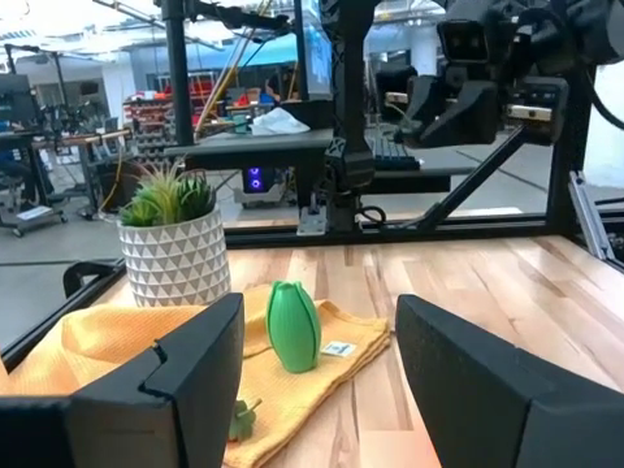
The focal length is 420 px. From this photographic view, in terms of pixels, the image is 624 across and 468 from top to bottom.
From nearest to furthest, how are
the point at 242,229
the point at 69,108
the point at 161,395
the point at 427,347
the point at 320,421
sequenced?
the point at 161,395 < the point at 427,347 < the point at 320,421 < the point at 242,229 < the point at 69,108

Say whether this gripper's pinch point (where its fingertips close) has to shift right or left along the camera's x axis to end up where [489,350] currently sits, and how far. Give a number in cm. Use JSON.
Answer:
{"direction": "right", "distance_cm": 2.8}

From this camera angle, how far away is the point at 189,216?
52.8cm

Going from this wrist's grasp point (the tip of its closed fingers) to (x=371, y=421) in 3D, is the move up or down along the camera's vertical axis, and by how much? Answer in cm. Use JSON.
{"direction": "down", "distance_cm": 12.8}

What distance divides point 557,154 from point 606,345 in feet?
1.210

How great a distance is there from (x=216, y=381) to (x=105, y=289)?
627mm

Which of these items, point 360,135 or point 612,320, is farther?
point 360,135

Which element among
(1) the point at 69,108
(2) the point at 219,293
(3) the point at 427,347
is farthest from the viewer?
(1) the point at 69,108

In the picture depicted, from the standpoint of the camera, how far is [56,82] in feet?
13.677

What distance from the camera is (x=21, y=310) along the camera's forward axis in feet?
7.115

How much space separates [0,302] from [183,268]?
2.410 meters

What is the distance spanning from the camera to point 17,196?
3745 millimetres

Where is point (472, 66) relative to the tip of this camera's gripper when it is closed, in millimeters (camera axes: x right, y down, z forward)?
(136, -165, 264)

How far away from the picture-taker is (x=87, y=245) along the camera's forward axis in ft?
9.860

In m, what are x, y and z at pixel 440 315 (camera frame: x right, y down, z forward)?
(0.027, 0.017, 0.092)

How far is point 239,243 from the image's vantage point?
0.722 m

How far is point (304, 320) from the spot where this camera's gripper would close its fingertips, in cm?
28.7

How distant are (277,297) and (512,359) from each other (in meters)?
0.331

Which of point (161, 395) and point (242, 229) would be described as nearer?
point (161, 395)

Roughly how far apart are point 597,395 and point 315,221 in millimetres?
717

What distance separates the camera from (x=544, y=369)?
2.69 inches

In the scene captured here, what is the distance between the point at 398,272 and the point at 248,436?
333mm

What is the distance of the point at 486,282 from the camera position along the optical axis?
545 millimetres

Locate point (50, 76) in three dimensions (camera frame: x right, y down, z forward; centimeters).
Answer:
(-268.8, -162.2, 411.9)

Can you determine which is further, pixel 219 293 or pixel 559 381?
pixel 219 293

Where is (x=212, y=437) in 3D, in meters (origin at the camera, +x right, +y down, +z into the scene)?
(-0.018, 0.037, 0.075)

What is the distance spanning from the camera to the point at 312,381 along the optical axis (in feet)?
1.221
